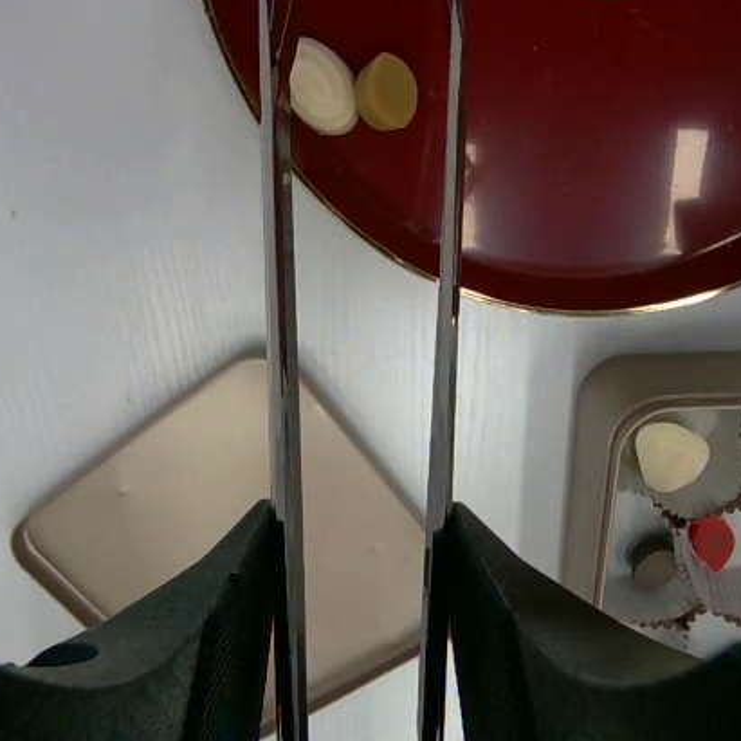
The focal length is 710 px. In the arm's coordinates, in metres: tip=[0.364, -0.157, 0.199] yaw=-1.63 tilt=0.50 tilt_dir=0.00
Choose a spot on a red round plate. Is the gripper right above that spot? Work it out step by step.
Red round plate: pixel (666, 146)
Where the gripper would land: (376, 321)
Gap right in the picture ≈ 0.115 m
Gap up in the picture ≈ 0.074 m
Picture right, in the arm's axes = (cos(yaw), sin(yaw)) = (cos(-1.63), sin(-1.63)) = (-0.059, -0.998)
Picture up, in the arm's axes = (-sin(yaw), cos(yaw)) = (0.998, -0.059)
Move = gap right × picture right + gap up × picture up = 0.115 × (-0.059, -0.998) + 0.074 × (0.998, -0.059) = (0.067, -0.119) m
Target = tip + move = (0.364, -0.157) + (0.067, -0.119) = (0.431, -0.276) m
Length of the move = √(0.067² + (-0.119)²) = 0.137 m
Lined up (within 0.02 m)? 0.137 ≥ 0.02, so no
